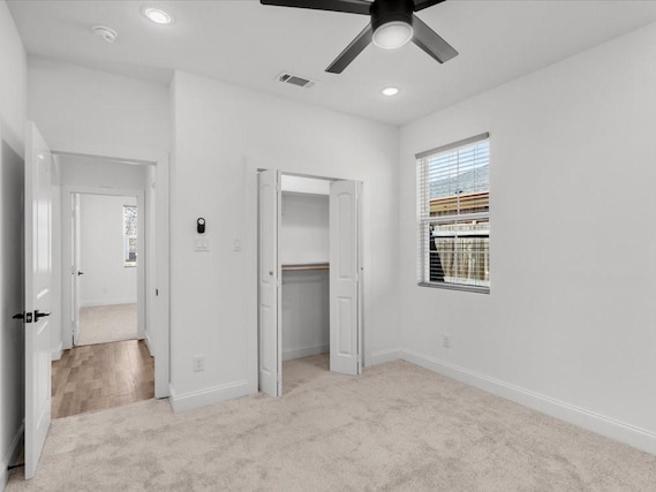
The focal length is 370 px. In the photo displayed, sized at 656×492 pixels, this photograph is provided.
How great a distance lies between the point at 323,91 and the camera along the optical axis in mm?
3425

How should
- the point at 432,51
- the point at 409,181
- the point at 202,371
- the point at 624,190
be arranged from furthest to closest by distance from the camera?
the point at 409,181
the point at 202,371
the point at 624,190
the point at 432,51

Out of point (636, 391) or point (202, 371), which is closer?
point (636, 391)

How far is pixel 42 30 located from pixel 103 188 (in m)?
2.76

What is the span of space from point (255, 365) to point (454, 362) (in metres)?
1.96

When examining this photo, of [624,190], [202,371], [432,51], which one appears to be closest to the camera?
[432,51]

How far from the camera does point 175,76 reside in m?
2.97

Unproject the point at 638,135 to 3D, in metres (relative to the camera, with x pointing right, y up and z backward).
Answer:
(2.08, 0.74, -2.50)

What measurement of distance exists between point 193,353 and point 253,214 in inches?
50.5

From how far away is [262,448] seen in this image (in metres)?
2.39

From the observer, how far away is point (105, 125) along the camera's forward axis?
294 cm

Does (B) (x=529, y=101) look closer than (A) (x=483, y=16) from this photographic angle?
No

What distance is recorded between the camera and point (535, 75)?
9.93 feet

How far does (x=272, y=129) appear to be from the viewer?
3.48 metres

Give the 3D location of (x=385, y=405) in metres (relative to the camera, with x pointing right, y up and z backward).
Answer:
(0.48, -1.32, -3.06)

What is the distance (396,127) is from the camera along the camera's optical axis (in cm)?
436

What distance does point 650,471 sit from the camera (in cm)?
219

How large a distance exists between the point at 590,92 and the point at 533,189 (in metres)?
0.78

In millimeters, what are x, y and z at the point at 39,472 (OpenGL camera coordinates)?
(-1676, -1320, -2117)

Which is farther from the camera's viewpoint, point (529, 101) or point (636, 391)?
point (529, 101)

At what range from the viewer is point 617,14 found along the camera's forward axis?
2300 mm

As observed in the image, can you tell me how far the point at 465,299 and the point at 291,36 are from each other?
274 centimetres

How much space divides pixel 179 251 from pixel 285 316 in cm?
170
